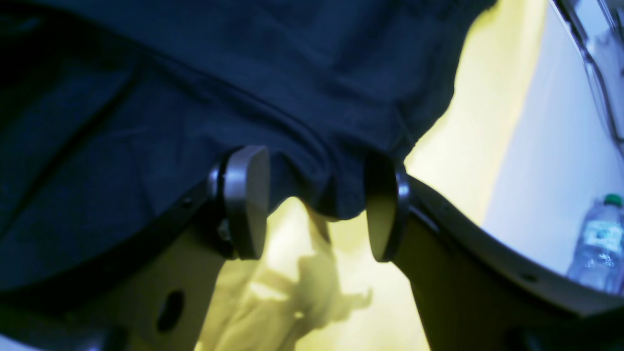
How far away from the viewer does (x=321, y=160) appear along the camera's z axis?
0.177 meters

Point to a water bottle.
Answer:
(596, 243)

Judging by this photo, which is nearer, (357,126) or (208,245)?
(208,245)

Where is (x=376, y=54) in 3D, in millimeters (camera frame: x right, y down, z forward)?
(49, -93, 204)

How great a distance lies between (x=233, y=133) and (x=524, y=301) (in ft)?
0.492

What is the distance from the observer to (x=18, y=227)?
12.8 cm

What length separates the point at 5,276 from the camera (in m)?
0.125

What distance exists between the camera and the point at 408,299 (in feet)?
0.772

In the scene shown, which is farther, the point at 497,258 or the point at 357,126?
the point at 357,126

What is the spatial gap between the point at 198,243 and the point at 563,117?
501 millimetres

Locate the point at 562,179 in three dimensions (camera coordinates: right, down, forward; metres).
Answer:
(0.356, 0.005, 0.376)

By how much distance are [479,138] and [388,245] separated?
25.1cm

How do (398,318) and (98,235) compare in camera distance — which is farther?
(398,318)

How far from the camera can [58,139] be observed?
133mm

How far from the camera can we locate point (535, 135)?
338 mm

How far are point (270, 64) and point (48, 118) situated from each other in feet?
0.391

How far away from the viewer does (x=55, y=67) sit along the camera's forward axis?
13.0cm

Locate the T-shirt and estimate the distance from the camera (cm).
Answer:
(243, 82), 15.8 cm

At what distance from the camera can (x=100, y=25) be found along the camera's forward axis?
12.8 centimetres
